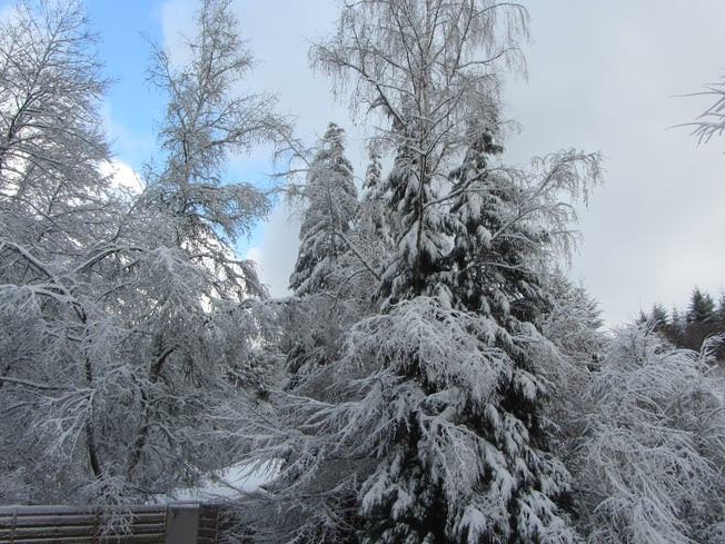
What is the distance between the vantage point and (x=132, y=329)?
29.2ft

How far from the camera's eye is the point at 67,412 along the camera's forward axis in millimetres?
7833

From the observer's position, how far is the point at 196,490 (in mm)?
9875

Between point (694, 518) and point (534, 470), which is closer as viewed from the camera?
point (534, 470)

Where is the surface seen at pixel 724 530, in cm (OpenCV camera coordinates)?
(532, 379, 856)

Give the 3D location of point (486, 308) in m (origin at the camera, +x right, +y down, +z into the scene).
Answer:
(1.96, 0.58, 9.34)

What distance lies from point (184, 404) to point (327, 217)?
3.82 m

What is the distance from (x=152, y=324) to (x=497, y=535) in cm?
556

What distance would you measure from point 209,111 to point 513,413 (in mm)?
7633

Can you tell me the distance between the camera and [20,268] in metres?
9.31

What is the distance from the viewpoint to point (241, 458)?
28.8 feet

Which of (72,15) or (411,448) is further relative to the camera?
(72,15)

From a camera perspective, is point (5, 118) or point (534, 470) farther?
point (5, 118)

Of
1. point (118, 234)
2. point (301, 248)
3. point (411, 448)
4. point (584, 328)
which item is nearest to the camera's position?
point (411, 448)

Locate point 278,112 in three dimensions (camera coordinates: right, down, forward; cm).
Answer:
(-156, -296, 1113)

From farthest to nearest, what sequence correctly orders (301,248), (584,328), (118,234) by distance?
(301,248)
(584,328)
(118,234)

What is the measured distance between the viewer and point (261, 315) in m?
9.37

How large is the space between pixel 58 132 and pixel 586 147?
868 cm

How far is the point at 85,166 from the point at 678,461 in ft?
35.9

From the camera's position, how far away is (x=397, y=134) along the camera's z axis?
357 inches

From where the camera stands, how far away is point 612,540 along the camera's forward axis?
835 cm

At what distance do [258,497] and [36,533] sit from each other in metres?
3.11

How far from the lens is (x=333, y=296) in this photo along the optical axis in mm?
10415
